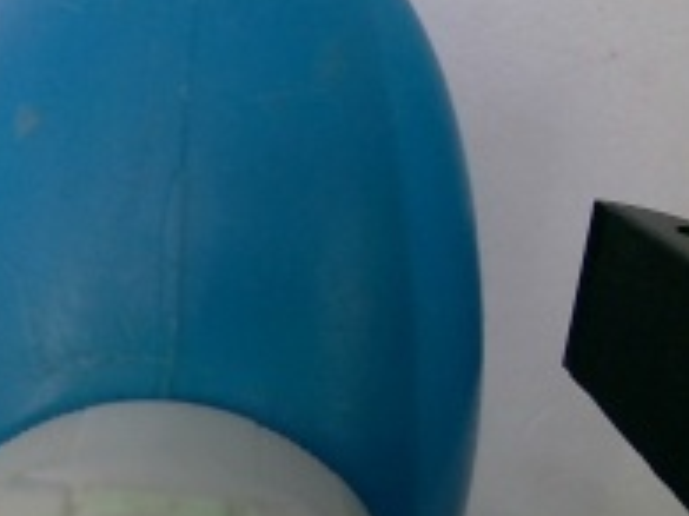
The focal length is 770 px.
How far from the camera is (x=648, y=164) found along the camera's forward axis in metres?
0.236

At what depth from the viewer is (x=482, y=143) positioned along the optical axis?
228 mm

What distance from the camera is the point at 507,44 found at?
8.61 inches

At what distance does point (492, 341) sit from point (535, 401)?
26mm

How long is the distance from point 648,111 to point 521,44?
4.1cm

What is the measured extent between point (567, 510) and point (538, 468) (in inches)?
0.78

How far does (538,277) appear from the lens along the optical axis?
24.4 centimetres

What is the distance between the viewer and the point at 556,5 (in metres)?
0.217

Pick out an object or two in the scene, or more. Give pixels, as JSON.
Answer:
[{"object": "bottle", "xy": [189, 185]}]

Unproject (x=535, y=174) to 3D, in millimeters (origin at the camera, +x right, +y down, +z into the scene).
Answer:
(52, -24, 233)

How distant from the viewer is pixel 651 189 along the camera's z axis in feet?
0.786

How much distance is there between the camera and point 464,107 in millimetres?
223

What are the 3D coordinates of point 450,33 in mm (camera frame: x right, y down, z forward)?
(28, -61, 216)

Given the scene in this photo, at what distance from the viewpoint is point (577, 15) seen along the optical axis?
0.718ft
